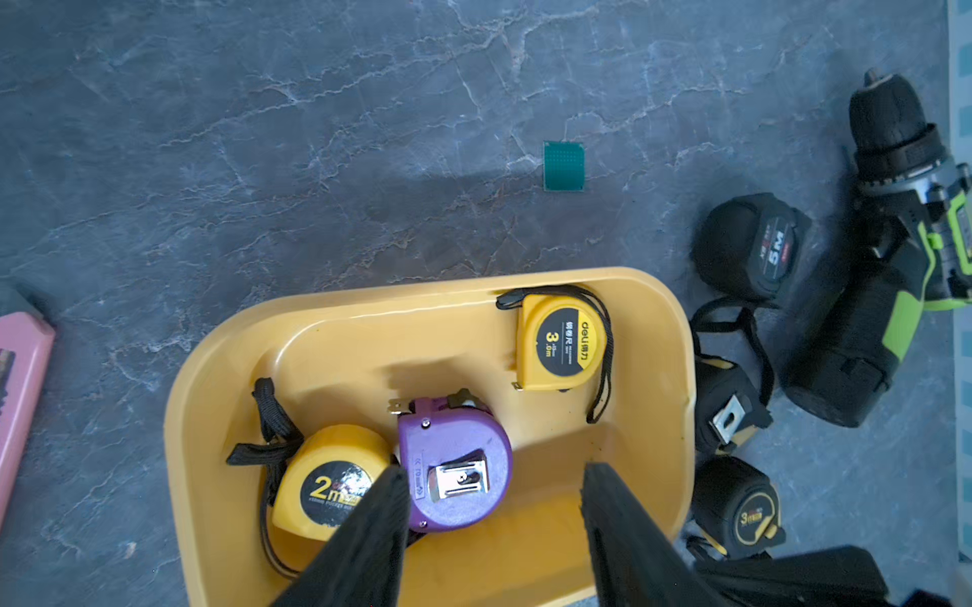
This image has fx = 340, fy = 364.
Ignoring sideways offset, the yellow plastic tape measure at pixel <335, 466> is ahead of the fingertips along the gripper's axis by 0.061 meters.
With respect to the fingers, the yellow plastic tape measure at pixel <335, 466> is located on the left.
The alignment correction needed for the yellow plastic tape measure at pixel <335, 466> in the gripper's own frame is 0.082 meters to the left and 0.070 meters down.
